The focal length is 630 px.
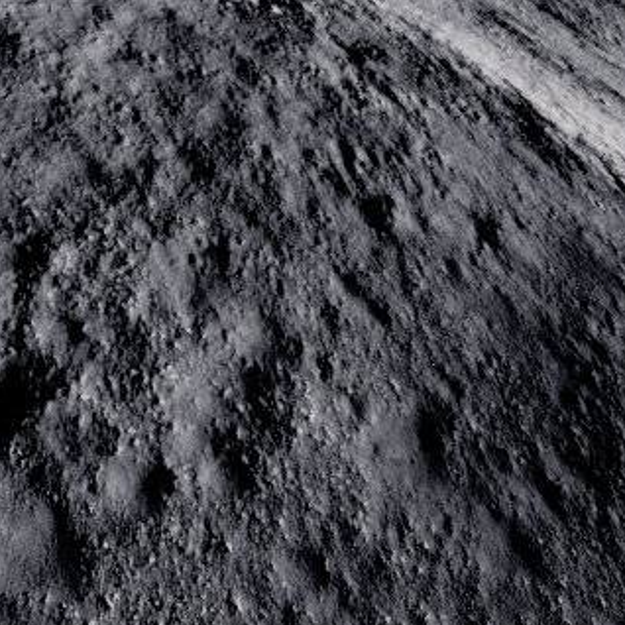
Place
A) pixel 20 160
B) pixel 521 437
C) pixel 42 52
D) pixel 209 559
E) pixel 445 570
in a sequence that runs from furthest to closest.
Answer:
pixel 42 52 → pixel 521 437 → pixel 20 160 → pixel 445 570 → pixel 209 559

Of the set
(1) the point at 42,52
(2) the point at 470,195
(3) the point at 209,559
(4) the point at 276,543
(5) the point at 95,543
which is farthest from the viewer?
(2) the point at 470,195

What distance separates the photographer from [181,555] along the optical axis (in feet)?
22.9

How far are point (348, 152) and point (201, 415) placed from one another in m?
8.20

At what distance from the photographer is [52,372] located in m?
7.49

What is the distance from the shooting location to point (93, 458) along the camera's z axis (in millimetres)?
7123

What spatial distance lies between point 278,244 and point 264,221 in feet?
1.94

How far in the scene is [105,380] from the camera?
777 cm

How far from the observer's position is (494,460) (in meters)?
9.89

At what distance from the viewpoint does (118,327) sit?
8.32 meters

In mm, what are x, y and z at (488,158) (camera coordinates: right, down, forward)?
(4738, -4309, 17475)

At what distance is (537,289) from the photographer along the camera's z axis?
13.6m

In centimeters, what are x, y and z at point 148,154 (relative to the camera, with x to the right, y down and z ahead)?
(-301, -290, 1095)

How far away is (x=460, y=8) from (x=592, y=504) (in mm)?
36824

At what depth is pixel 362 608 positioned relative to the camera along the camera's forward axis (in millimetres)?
7555

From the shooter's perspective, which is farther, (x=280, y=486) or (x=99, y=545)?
(x=280, y=486)

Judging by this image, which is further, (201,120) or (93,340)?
(201,120)

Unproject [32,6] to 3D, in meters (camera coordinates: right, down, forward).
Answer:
(-6.03, -6.59, 12.35)

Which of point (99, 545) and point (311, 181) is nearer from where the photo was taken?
point (99, 545)

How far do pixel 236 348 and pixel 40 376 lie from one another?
9.02 ft

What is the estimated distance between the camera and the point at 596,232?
55.1 feet

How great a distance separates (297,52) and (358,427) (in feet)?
39.2

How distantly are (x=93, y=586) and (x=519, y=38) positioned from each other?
4274cm
